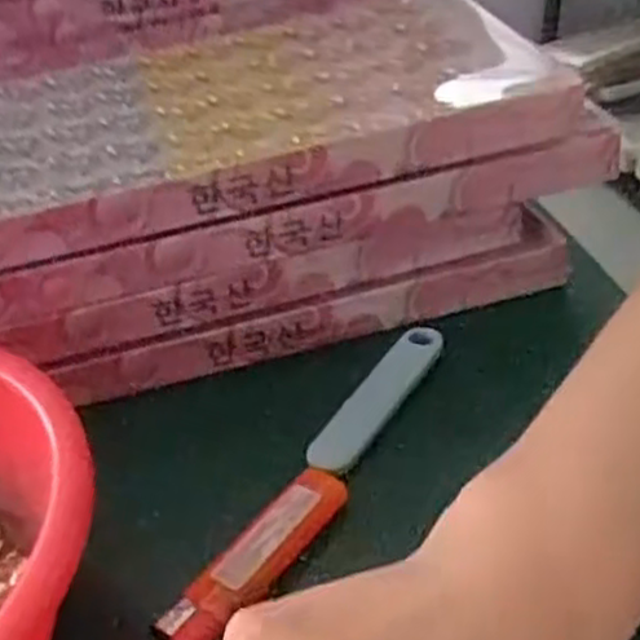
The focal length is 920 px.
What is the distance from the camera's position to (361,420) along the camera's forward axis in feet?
1.197

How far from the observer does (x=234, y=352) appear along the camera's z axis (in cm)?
39.3

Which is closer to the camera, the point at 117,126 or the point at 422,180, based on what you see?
the point at 422,180

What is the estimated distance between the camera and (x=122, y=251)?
36.4 cm

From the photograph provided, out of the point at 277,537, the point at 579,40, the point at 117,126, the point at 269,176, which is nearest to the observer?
the point at 277,537

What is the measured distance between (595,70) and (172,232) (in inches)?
87.01

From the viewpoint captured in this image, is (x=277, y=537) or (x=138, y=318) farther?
(x=138, y=318)

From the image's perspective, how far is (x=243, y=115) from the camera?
1.386 feet

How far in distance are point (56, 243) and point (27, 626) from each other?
0.168 meters

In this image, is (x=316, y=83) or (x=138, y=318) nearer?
(x=138, y=318)

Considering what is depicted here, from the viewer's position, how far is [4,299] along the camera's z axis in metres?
0.359

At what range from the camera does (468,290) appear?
41.4 cm

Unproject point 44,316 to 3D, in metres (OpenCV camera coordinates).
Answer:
(-0.112, -0.002, 0.368)

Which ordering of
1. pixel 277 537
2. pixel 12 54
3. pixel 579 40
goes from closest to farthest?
pixel 277 537, pixel 12 54, pixel 579 40

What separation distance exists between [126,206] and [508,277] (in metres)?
0.173

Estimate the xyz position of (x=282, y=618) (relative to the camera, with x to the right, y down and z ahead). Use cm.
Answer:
(-0.9, 6.8, 20.7)

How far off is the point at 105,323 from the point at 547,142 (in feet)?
0.653

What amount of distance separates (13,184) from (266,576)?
8.04 inches

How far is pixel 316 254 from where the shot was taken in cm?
38.7

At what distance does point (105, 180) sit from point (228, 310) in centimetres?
7.6

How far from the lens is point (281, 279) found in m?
0.389

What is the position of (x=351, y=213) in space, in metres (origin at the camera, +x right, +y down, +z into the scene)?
(0.013, -0.044, 0.383)

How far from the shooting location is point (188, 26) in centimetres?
51.8
